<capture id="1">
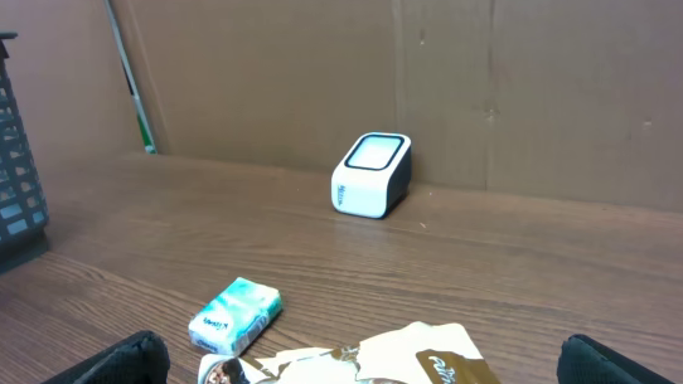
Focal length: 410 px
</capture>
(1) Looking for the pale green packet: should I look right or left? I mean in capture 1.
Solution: left
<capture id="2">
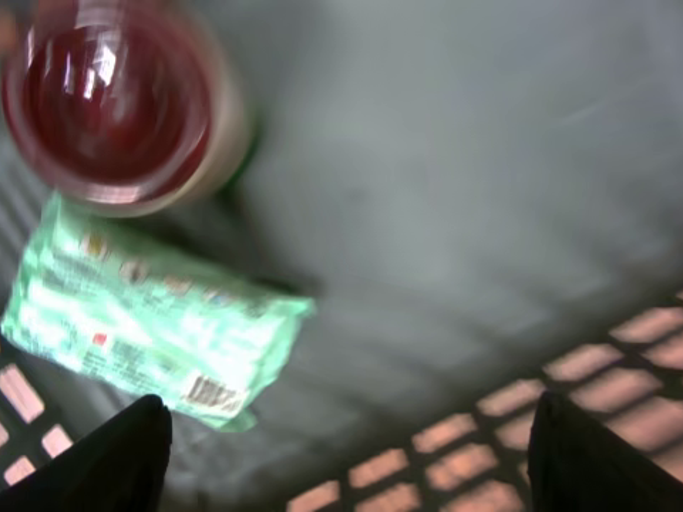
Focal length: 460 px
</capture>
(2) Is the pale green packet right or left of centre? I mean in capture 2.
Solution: left
